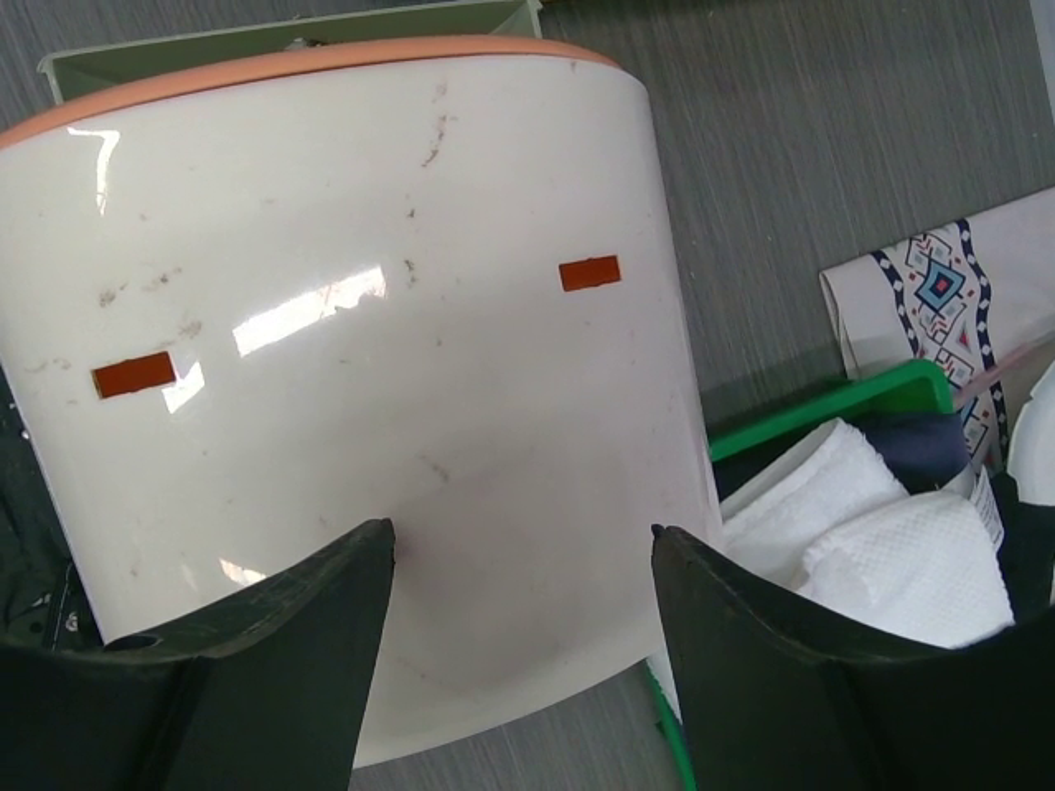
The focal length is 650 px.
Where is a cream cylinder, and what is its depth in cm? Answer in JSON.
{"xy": [363, 363], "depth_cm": 15.3}
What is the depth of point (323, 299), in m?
0.150
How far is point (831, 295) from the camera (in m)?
0.408
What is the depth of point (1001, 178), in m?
0.426
